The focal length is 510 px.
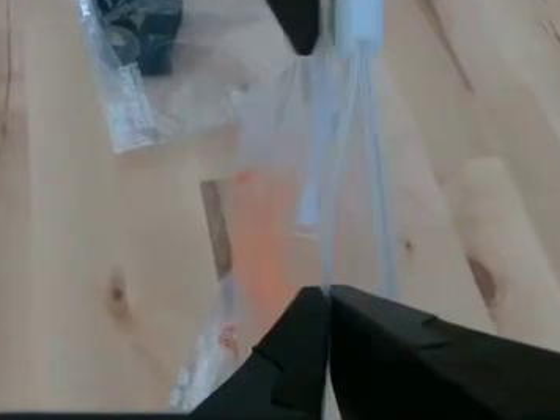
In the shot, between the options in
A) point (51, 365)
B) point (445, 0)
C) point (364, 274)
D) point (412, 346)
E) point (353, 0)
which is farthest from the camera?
point (445, 0)

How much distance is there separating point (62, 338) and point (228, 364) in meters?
0.080

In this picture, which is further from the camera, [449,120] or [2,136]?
[449,120]

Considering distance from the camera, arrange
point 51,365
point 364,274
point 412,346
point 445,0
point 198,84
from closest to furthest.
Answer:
1. point 412,346
2. point 51,365
3. point 364,274
4. point 198,84
5. point 445,0

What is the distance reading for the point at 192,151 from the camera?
28.8 centimetres

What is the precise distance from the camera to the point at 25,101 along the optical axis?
0.295 metres

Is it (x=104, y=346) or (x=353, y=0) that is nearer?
(x=353, y=0)

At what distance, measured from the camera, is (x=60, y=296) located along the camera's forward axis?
9.75 inches

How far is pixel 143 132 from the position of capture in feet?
0.956

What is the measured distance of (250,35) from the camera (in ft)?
1.077

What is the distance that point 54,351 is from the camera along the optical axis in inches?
9.30

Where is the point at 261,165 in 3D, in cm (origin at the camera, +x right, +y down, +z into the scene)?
(-1.0, -2.5, 28.8)

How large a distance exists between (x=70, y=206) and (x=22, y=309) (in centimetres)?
5.7

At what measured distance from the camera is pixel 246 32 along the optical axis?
329 millimetres

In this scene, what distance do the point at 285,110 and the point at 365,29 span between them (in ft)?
0.617

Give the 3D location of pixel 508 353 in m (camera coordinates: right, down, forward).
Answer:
(0.029, 0.018, 0.064)

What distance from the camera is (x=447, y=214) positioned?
283 mm

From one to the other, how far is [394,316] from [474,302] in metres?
0.197

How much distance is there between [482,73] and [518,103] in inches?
1.17

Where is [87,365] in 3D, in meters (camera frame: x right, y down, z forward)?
(-0.090, 0.073, 0.235)

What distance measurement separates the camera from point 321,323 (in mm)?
83

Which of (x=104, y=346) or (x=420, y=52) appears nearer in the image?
(x=104, y=346)
